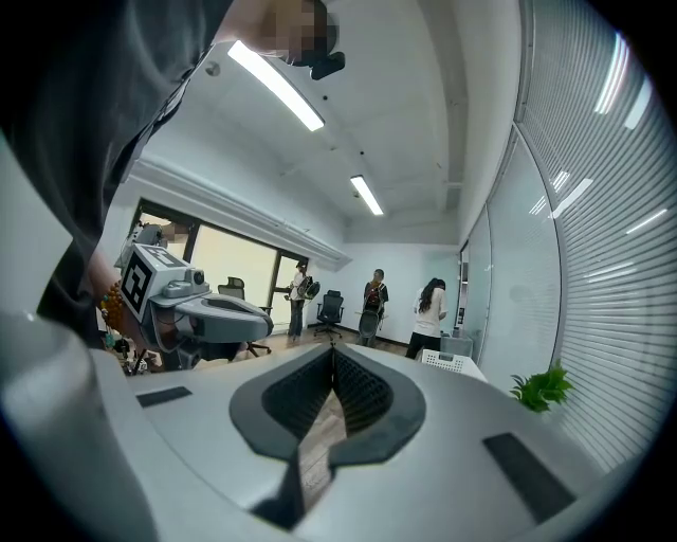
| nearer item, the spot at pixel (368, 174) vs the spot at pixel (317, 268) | The spot at pixel (368, 174) |
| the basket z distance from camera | 0.65m |
